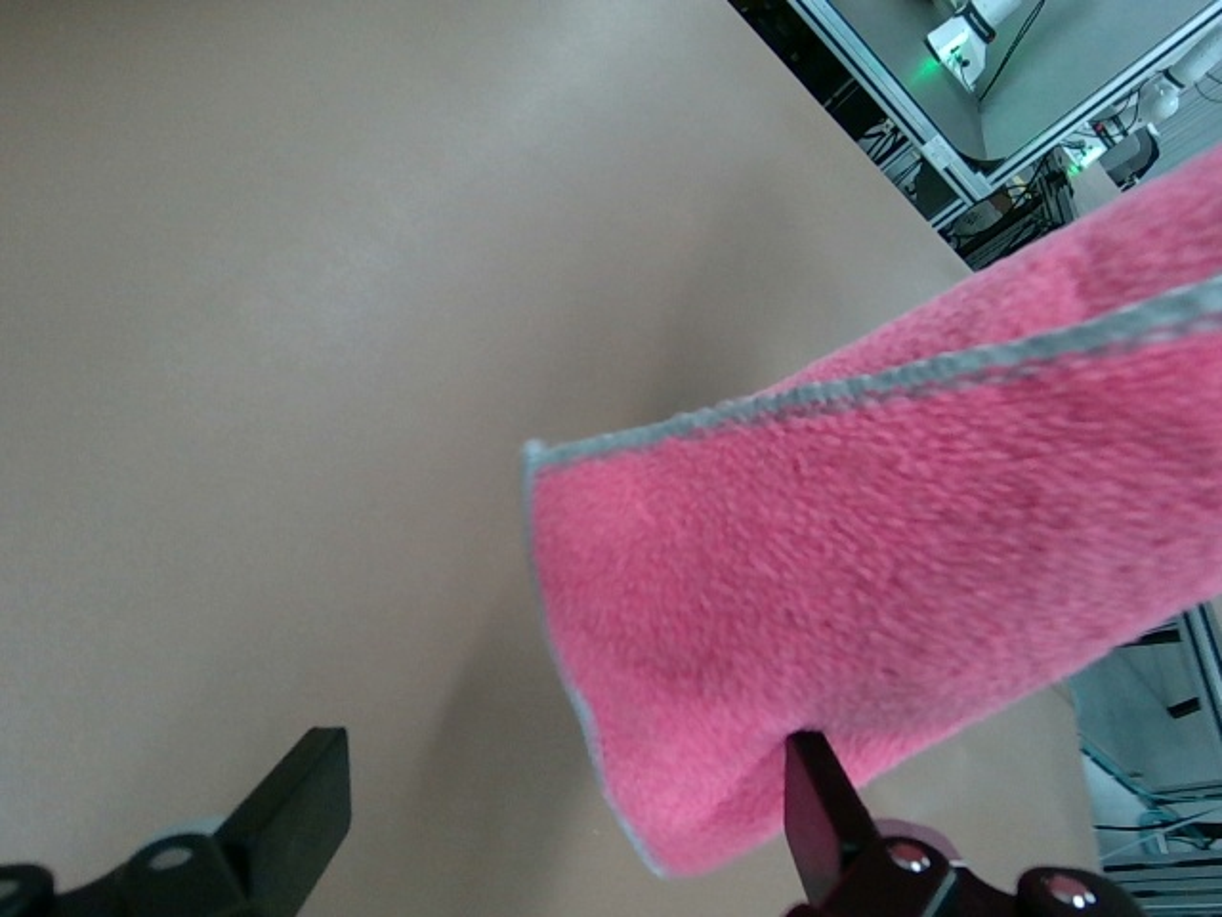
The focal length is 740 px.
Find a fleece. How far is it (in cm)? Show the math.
Location: (863, 553)
Opposite edges: (858, 343), (1011, 701)
Span in the image = √((1011 − 858)² + (701 − 343)²) = 389 px
Actual span ≈ 7.6 cm
Distance from the camera = focal length × actual span ÷ span in the image = 740 × 7.6 ÷ 389 = 14.5 cm
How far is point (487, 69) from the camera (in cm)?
68.6
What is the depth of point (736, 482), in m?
0.152
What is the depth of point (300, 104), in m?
0.518
